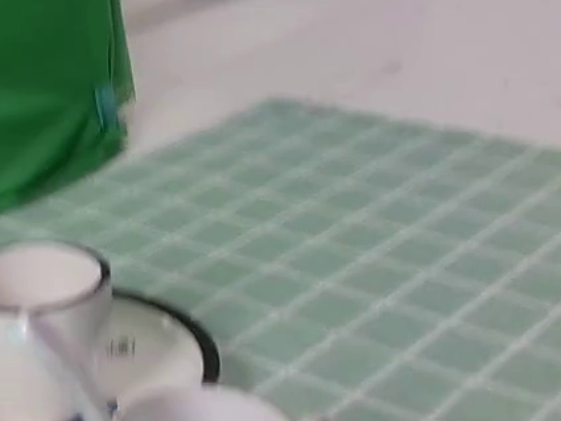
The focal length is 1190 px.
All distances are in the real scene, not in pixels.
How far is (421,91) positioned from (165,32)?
0.33m

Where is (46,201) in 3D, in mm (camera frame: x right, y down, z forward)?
(-167, -7, 843)

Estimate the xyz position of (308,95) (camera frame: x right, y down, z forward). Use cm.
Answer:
(2.3, -10.0, 105.4)

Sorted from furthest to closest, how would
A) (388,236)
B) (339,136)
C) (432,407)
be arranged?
1. (339,136)
2. (388,236)
3. (432,407)

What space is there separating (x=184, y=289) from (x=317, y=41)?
1.828 ft

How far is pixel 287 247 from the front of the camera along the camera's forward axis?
0.77 metres

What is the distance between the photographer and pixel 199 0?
1398mm

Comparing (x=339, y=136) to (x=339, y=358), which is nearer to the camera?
(x=339, y=358)

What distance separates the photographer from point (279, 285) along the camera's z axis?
2.358ft

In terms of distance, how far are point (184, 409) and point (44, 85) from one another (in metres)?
0.49

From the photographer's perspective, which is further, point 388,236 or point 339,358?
point 388,236

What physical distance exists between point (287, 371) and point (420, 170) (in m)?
0.30

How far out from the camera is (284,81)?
109.6 centimetres

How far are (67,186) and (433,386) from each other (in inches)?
14.04

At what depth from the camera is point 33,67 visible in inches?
33.67

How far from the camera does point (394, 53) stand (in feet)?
3.83

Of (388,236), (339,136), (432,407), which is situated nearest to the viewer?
(432,407)

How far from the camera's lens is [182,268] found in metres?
0.74

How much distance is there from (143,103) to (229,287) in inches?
14.66

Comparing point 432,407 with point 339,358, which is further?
point 339,358

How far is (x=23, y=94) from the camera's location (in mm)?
850

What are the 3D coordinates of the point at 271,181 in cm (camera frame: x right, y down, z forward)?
(-0.7, -2.1, 87.2)

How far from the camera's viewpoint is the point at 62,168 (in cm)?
88.4
